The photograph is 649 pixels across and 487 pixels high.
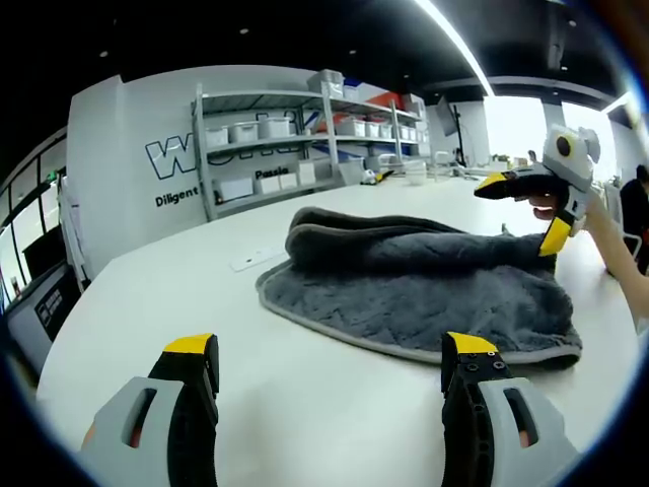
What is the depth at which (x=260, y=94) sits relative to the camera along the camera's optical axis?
1.76m

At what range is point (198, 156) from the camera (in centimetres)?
193.1

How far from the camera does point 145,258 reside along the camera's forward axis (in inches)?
18.58

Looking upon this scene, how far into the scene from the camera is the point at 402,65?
275.2cm

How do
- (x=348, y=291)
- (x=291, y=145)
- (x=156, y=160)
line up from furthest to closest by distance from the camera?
(x=291, y=145) > (x=156, y=160) > (x=348, y=291)

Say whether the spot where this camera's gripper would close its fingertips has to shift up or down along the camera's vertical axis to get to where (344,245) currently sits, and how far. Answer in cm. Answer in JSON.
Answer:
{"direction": "up", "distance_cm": 4.8}

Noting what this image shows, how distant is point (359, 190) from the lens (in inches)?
39.77

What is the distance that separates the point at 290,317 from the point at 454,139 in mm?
6424

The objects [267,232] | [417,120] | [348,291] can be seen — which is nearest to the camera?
[348,291]

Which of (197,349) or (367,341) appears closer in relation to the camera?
(197,349)

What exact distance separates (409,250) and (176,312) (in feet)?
0.96

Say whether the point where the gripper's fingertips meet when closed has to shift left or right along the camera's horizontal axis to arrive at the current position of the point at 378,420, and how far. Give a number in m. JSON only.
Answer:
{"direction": "right", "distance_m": 0.033}

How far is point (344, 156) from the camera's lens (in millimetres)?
3294

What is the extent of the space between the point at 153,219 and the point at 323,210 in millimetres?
2415

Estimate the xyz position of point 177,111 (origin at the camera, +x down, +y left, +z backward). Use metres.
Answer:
(-1.480, 1.695, -1.630)

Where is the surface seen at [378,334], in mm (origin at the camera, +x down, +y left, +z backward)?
(71, -39, -154)

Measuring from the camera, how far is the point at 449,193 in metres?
0.74

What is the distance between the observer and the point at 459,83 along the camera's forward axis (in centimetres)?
354.6

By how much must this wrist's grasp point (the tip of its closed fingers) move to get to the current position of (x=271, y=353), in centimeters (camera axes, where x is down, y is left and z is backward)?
(4.3, 4.6, -3.5)

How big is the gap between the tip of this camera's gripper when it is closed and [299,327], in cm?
7.5

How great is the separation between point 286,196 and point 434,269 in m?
2.64

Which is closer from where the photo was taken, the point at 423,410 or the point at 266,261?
the point at 423,410

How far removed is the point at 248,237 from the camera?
49.3 cm

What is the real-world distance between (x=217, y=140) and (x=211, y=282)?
76.83 inches

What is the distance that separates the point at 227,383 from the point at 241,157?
2.63 metres

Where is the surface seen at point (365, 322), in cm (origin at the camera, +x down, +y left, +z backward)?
(6.6, -3.1, -16.9)

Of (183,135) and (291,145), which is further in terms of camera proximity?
(291,145)
